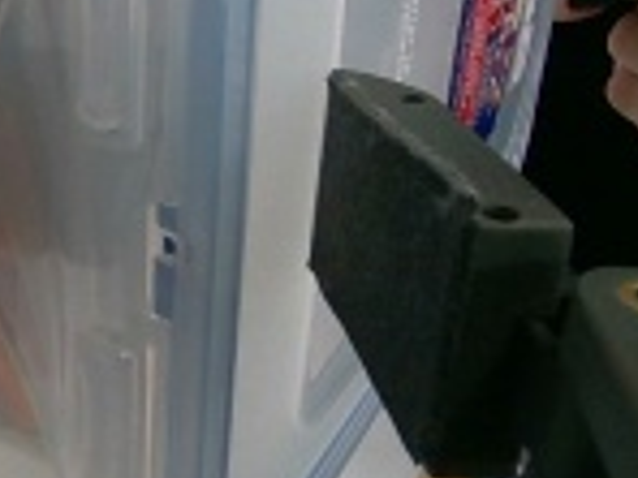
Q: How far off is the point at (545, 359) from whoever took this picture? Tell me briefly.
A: Somewhere near 3.3 inches.
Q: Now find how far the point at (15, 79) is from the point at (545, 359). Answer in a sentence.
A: I get 2.7 inches.
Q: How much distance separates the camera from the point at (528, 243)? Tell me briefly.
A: Maybe 3.3 inches.
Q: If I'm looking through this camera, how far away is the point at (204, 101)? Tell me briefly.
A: Somewhere near 3.9 inches.
